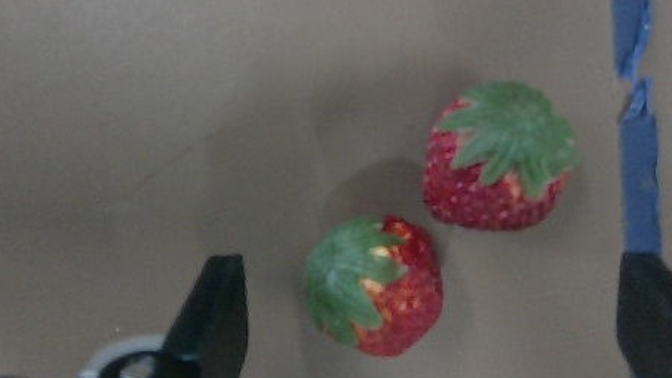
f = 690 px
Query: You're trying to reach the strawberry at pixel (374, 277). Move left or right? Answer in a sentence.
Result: For the strawberry at pixel (374, 277), it's left.
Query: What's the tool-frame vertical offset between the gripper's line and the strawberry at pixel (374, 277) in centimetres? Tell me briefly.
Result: About 0.6 cm up.
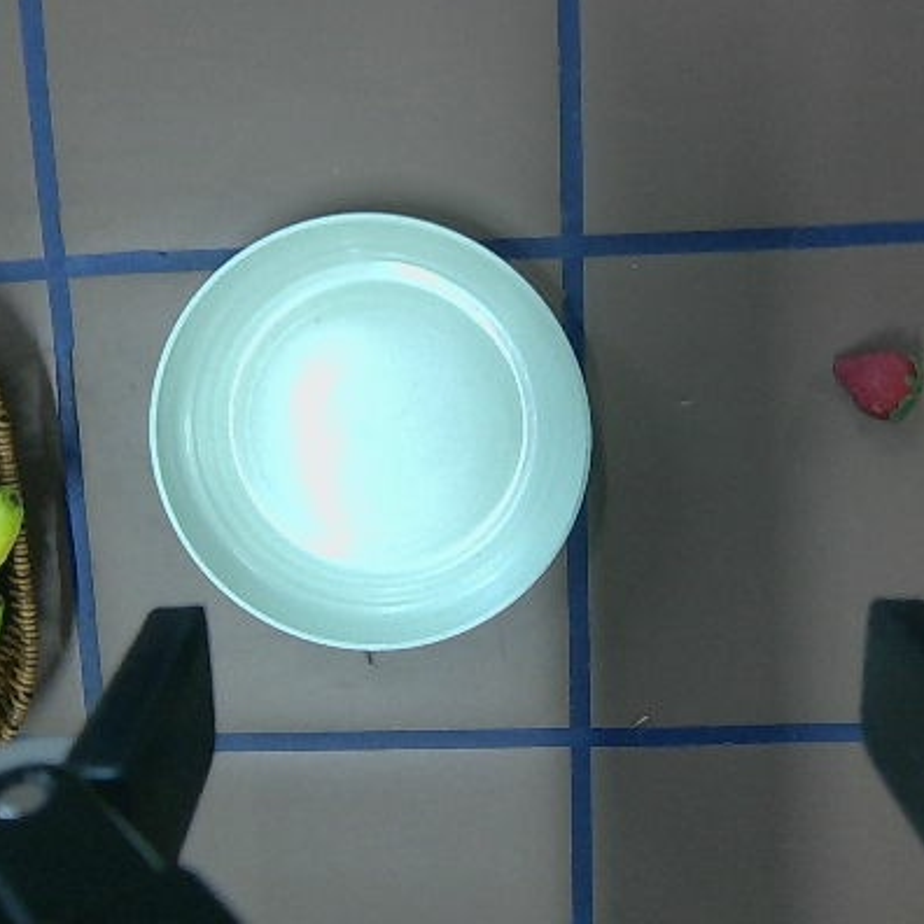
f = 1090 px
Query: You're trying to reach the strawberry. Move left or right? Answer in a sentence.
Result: For the strawberry, it's right.
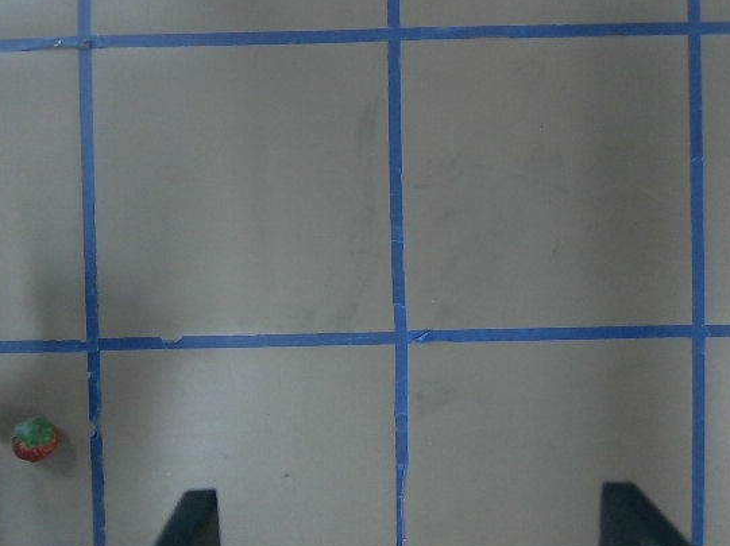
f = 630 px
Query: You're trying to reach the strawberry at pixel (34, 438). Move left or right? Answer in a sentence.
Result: For the strawberry at pixel (34, 438), it's left.
